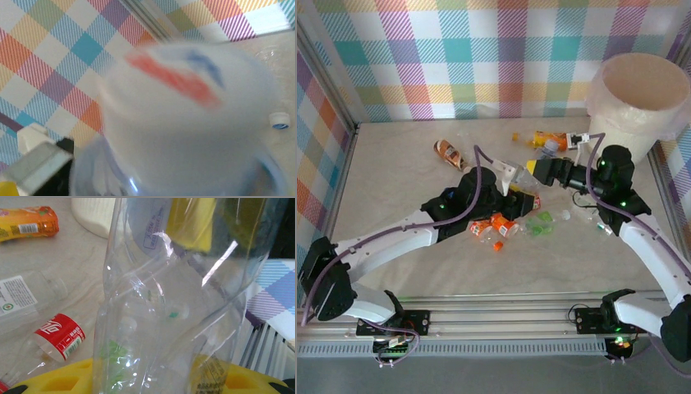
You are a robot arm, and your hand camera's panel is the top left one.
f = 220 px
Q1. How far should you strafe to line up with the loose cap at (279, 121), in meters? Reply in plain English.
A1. The off-center distance of the loose cap at (279, 121) from the gripper centerline is 0.275 m to the right.

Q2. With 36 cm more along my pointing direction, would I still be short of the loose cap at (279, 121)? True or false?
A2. false

